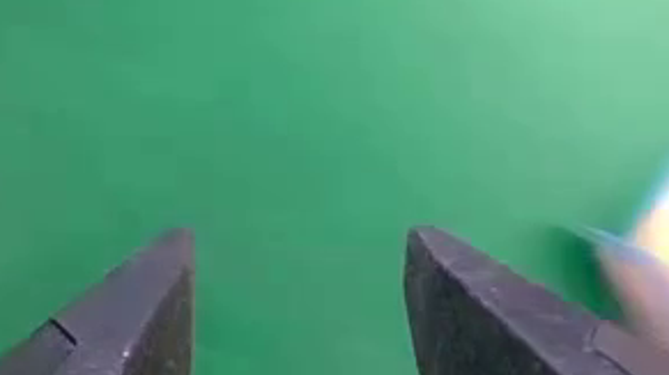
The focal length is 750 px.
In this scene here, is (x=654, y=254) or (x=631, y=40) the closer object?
(x=654, y=254)

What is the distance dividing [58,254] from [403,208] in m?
0.096

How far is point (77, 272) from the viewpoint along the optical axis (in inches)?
7.25

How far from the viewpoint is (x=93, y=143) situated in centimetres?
19.1

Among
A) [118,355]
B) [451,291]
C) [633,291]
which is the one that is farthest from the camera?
[633,291]

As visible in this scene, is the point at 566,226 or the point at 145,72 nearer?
the point at 145,72

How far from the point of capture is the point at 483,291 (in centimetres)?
8.7

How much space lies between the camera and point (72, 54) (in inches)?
7.59

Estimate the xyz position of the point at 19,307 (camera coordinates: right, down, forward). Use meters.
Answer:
(-0.078, 0.030, 0.179)

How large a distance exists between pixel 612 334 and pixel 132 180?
0.463 ft

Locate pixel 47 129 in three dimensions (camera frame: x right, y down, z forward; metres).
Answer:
(-0.075, -0.015, 0.188)

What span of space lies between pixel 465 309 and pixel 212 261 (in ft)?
0.386

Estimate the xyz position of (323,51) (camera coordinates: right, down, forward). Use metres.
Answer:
(-0.004, -0.040, 0.217)

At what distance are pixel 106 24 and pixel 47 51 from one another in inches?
0.71

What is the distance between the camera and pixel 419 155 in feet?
0.727

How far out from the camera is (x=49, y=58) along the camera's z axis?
0.626 ft

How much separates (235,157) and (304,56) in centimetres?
3.7

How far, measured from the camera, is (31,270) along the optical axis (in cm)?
18.1

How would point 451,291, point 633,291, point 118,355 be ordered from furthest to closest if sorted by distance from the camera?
point 633,291, point 451,291, point 118,355

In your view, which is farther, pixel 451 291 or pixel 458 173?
pixel 458 173

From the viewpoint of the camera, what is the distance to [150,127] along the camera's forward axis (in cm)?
19.7

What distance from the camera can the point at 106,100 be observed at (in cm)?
19.4
